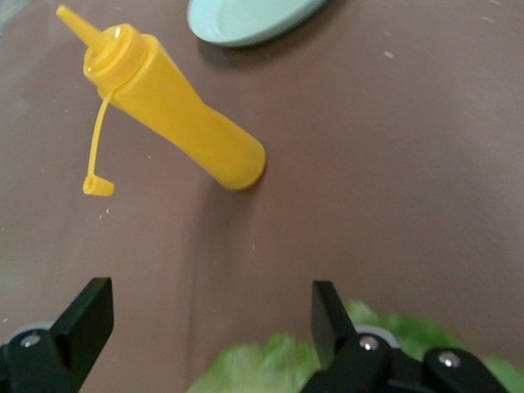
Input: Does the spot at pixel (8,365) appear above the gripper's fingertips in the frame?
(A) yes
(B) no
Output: B
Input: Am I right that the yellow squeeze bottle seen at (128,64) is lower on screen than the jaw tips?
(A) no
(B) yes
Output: A
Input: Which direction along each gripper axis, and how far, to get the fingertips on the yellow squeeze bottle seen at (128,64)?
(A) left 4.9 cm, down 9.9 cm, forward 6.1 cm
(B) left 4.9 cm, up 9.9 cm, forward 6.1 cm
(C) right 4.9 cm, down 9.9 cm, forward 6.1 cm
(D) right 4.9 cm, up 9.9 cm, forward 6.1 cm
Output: B
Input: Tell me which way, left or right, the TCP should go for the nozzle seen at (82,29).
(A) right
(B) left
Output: B
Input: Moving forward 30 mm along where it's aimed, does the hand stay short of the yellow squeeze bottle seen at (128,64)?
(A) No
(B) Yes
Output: B
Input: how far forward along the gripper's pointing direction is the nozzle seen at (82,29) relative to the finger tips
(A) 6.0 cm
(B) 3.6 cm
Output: A
